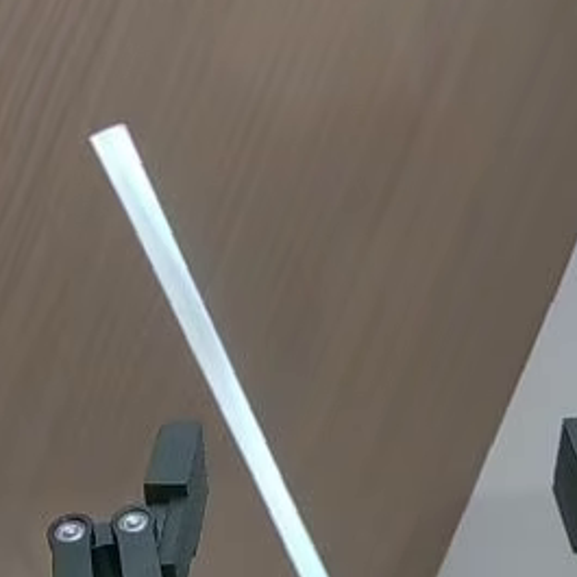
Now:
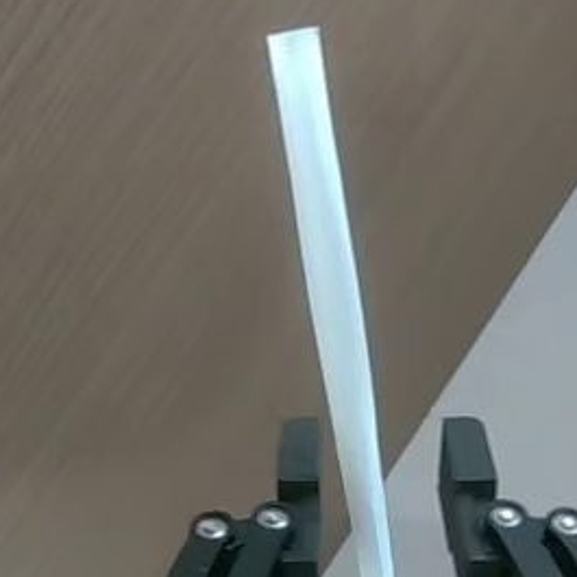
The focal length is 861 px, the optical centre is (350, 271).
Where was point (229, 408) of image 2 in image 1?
[301, 406]
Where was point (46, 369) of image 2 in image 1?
[119, 393]
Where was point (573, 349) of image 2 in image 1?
out of view
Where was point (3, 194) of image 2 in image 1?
[46, 255]
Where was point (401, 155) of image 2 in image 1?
[412, 152]
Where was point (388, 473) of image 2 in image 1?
[486, 448]
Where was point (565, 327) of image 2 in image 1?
out of view
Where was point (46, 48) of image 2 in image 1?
[53, 133]
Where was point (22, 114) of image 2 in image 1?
[46, 188]
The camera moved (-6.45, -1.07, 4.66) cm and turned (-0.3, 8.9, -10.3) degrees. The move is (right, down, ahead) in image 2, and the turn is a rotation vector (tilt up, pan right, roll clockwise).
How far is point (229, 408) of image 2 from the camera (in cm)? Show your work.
Match in image 1: (301, 406)
Lens distortion: small
With the camera's turn undone = (301, 406) rotated by (0.3, -8.9, 10.3) degrees = (142, 381)
Disparity in x = 142 - 229 = -87 px
Pixels from centre = 142 - 350 = -208 px
Depth = (focal length · move right - pixels from centre · move ahead) / disparity = (861 · (-6.45) - (-208) · 4.66) / (-87) = (-5553.45 - (-969.28)) / (-87) = -4584.17 / (-87) = 52.7 cm
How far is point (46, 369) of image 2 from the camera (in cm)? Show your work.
Match in image 1: (119, 393)
Lens distortion: small
With the camera's turn undone = (119, 393) rotated by (0.3, -8.9, 10.3) degrees = (-50, 337)
Disparity in x = -50 - 46 = -96 px
Pixels from centre = -50 - 350 = -400 px
Depth = (focal length · move right - pixels from centre · move ahead) / disparity = (861 · (-6.45) - (-400) · 4.66) / (-96) = (-5553.45 - (-1864)) / (-96) = -3689.45 / (-96) = 38.4 cm
